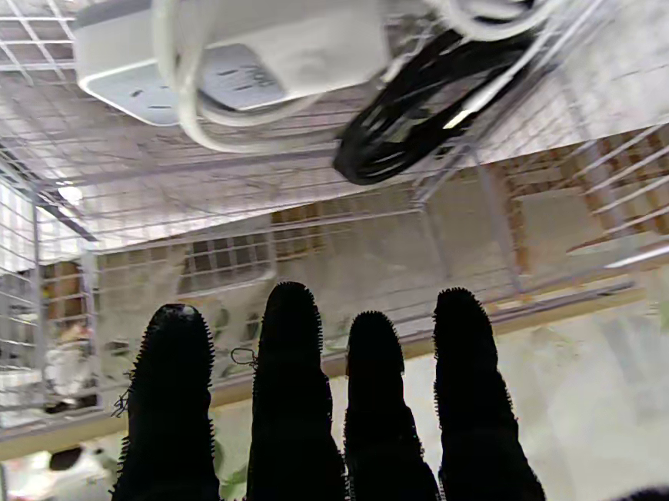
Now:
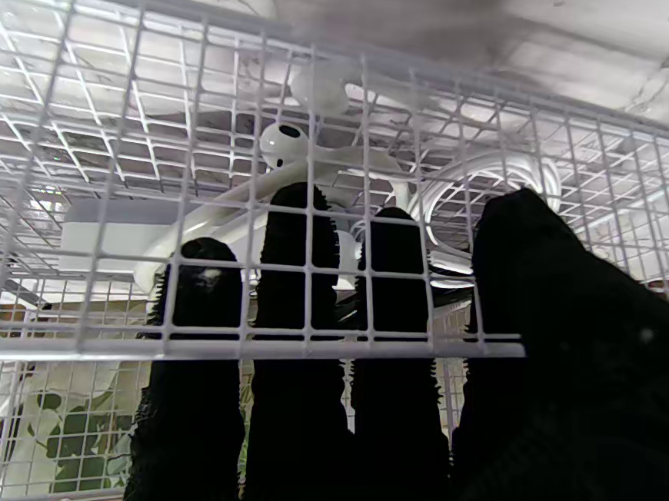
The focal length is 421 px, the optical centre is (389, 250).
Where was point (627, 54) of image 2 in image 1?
out of view
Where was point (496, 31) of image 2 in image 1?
out of view
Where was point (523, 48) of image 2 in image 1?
out of view
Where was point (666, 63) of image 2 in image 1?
out of view
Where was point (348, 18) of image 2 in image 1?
out of view
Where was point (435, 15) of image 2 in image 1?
out of view
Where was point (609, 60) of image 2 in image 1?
out of view
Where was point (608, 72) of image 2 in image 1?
out of view
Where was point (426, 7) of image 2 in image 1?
out of view
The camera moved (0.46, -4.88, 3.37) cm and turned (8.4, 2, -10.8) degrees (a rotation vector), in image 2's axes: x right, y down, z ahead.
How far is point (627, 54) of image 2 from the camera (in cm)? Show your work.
In image 1: out of view, so can't triangulate
Depth by eye ≈ 15.3 cm
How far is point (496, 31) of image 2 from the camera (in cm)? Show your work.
In image 1: out of view, so can't triangulate
Depth by eye ≈ 14.0 cm
